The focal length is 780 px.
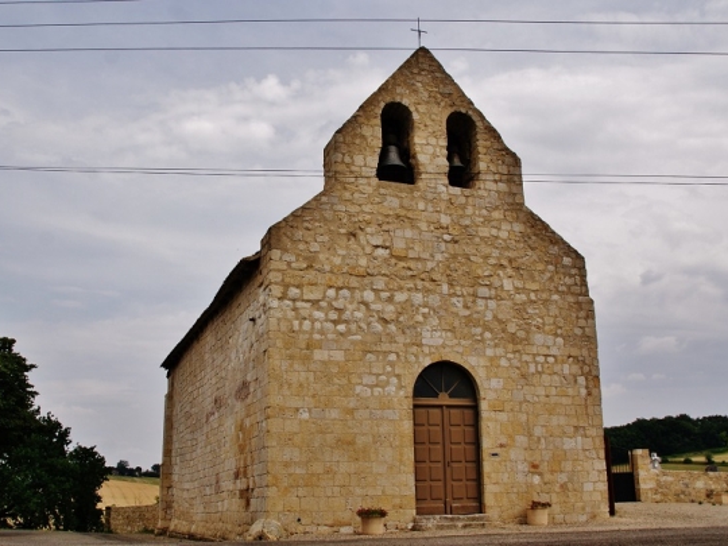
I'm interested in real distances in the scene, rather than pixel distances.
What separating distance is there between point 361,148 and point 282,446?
591 centimetres

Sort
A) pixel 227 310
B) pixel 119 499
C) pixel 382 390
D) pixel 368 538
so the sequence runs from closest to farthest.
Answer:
pixel 368 538 → pixel 382 390 → pixel 227 310 → pixel 119 499

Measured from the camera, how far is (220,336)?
60.3 feet

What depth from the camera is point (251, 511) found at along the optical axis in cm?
1372

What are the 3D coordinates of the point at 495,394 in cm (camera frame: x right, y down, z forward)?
(248, 229, 1487)

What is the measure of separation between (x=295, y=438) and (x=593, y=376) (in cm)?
631

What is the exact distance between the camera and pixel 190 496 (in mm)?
20726

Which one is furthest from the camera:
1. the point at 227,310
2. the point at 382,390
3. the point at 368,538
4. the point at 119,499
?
the point at 119,499

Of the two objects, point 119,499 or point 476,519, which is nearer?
point 476,519

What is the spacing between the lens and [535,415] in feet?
49.4

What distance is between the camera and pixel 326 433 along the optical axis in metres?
13.5

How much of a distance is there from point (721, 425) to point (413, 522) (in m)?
56.5

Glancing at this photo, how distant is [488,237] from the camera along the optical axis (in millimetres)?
15796

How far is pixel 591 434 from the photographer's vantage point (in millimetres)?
15395

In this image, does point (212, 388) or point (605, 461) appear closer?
point (605, 461)

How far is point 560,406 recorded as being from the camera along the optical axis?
50.2ft

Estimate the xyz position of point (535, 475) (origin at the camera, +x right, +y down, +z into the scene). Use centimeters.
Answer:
(321, 378, 1474)

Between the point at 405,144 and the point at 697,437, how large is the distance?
5186 centimetres

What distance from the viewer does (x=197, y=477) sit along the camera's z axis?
1978 centimetres

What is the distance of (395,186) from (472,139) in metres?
2.38

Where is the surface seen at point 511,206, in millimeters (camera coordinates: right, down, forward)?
(3044, -1364, 16243)

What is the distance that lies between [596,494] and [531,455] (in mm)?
1545
